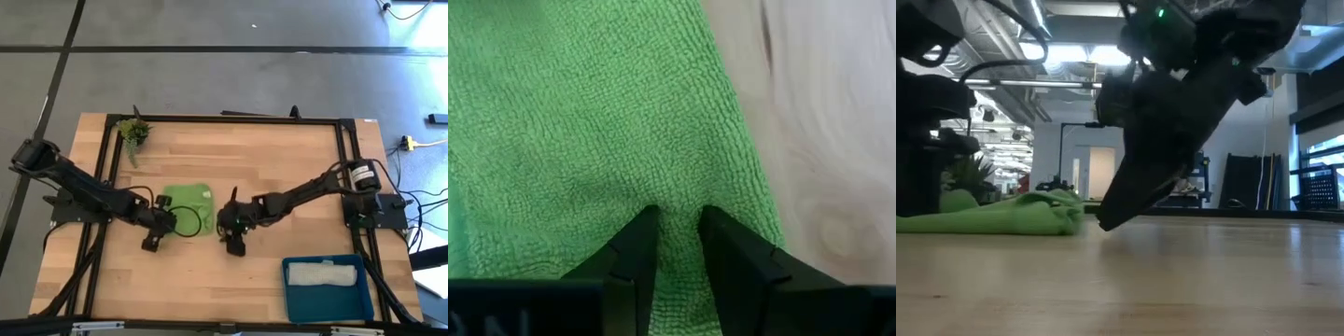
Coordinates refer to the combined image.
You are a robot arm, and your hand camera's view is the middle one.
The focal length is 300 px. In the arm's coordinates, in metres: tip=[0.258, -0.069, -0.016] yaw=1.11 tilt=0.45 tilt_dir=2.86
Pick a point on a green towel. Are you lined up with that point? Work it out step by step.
Green towel: at (677, 198)
Going straight down, the gripper lands at: (681, 223)
Gap right in the image: about -0.001 m
Gap up in the image: about 0.009 m
Image right, in the arm's axes = (cos(yaw), sin(yaw)) = (cos(1.11), sin(1.11)) = (0.445, 0.896)
Image up, in the arm's axes = (-sin(yaw), cos(yaw)) = (-0.896, 0.445)
Move = gap right * image right + gap up * image up = -0.001 * (0.445, 0.896) + 0.009 * (-0.896, 0.445) = (-0.009, 0.003) m
Target = tip + move = (0.258, -0.069) + (-0.009, 0.003) = (0.249, -0.066) m
Length of the move = sqrt((-0.009)^2 + 0.003^2) = 0.009 m
Lined up (within 0.02 m)? 0.009 < 0.02, so yes
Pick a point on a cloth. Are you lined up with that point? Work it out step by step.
Cloth: at (585, 121)
Going straight down, the gripper lands at: (681, 223)
Gap right in the image: about -0.033 m
Gap up in the image: about 0.037 m
Image right, in the arm's axes = (cos(yaw), sin(yaw)) = (cos(1.11), sin(1.11)) = (0.445, 0.896)
Image up, in the arm's axes = (-sin(yaw), cos(yaw)) = (-0.896, 0.445)
Move = gap right * image right + gap up * image up = -0.033 * (0.445, 0.896) + 0.037 * (-0.896, 0.445) = (-0.048, -0.013) m
Target = tip + move = (0.258, -0.069) + (-0.048, -0.013) = (0.210, -0.082) m
Length of the move = sqrt((-0.048)^2 + (-0.013)^2) = 0.050 m
Lined up (within 0.02 m)? 0.050 >= 0.02, so no
